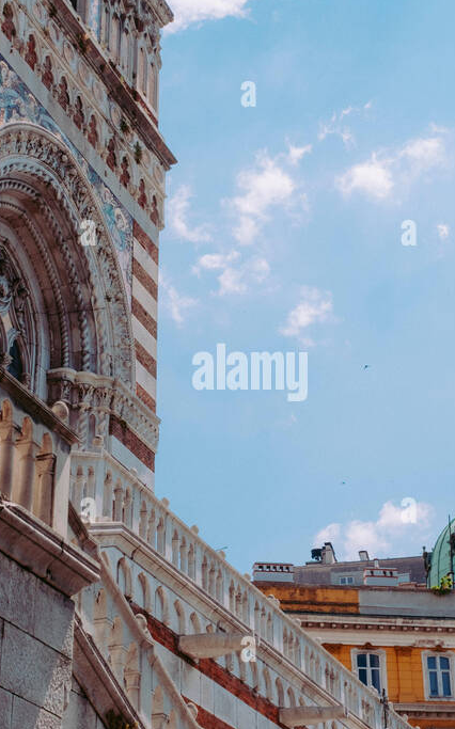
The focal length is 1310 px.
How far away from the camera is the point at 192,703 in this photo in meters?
15.2

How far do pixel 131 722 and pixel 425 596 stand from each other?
4346 centimetres

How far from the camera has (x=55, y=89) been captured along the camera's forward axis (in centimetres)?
2018

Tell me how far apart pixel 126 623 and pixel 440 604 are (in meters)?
42.5

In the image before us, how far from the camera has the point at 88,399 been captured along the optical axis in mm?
19801

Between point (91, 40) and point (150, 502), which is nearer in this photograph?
point (150, 502)

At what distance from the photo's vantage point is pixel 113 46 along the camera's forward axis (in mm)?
23169

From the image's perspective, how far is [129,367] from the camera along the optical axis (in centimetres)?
2086

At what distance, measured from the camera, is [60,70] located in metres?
20.4

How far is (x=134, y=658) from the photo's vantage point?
10311mm

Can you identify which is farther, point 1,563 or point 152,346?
point 152,346

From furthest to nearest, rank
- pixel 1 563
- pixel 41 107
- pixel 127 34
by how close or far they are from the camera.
pixel 127 34
pixel 41 107
pixel 1 563

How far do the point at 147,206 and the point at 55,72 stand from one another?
11.7 ft

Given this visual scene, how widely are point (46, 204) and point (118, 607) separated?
417 inches

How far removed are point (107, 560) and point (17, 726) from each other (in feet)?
21.0

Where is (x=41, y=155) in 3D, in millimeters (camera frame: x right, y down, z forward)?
(-2743, -3076, 19441)

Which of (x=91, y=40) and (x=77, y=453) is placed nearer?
(x=77, y=453)

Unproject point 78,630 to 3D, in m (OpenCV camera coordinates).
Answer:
(-1.00, 1.79, 8.72)

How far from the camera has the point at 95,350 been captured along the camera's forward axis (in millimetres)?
20271

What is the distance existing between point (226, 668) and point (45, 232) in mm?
7361

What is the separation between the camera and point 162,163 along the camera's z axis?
2420 cm

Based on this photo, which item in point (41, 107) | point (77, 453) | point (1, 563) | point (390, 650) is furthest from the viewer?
point (390, 650)

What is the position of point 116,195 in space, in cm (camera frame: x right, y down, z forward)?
(-184, -280, 2193)
